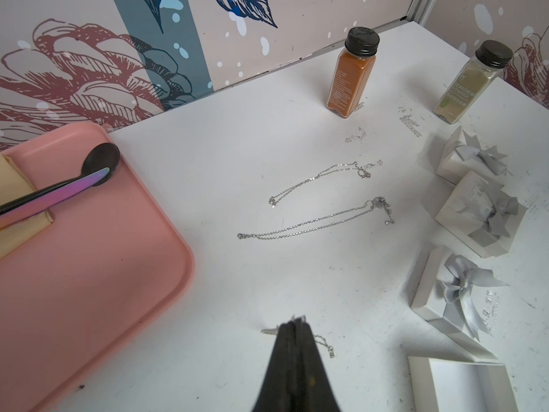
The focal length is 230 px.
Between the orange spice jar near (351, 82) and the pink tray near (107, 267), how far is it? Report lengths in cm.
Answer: around 36.0 cm
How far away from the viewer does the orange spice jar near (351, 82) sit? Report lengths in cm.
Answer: around 31.6 cm
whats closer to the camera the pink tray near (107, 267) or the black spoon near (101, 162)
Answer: the pink tray
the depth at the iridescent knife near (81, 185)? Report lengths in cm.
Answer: around 28.1 cm
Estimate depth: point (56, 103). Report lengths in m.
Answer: around 0.307 m
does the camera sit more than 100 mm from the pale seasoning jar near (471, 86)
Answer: yep
